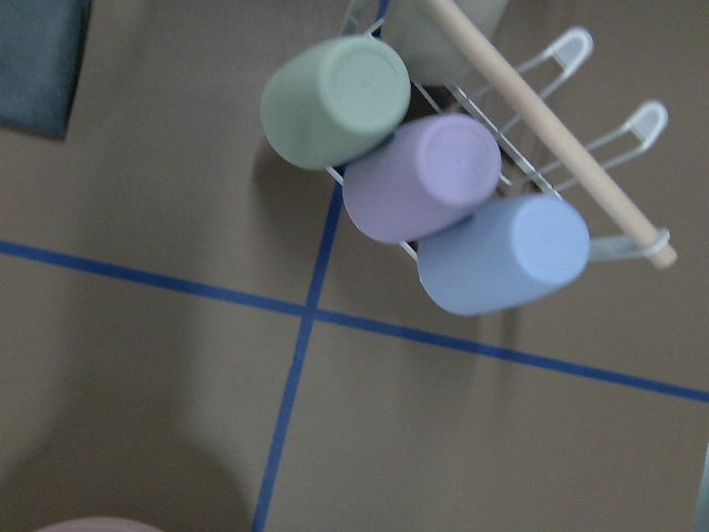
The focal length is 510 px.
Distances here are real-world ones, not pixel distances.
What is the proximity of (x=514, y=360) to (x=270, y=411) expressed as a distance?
0.215 meters

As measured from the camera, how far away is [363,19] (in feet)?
1.429

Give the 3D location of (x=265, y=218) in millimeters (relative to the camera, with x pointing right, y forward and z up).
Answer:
(-74, 418, 37)

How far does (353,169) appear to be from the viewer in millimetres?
345

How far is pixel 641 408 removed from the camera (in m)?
0.473

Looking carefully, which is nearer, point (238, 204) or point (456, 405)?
point (238, 204)

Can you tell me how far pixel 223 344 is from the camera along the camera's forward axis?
1.347 feet

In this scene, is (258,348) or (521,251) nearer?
(521,251)

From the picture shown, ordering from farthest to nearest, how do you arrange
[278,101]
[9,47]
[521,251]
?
1. [9,47]
2. [278,101]
3. [521,251]

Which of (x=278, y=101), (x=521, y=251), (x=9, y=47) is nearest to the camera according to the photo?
(x=521, y=251)

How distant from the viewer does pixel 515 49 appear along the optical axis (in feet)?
1.495

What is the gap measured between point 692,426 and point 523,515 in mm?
186

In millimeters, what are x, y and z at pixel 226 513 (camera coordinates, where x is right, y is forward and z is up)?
(-103, 409, -199)

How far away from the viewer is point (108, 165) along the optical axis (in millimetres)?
398

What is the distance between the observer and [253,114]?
417mm

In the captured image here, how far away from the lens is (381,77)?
0.272 m

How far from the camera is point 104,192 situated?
39.7 centimetres

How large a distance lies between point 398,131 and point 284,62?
0.570 feet

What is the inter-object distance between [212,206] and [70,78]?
139 mm

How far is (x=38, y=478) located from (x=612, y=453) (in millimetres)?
481

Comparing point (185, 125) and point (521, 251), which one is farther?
point (185, 125)

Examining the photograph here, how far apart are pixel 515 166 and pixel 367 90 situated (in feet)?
0.746

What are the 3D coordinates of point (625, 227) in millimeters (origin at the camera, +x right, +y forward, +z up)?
(148, 281, 20)
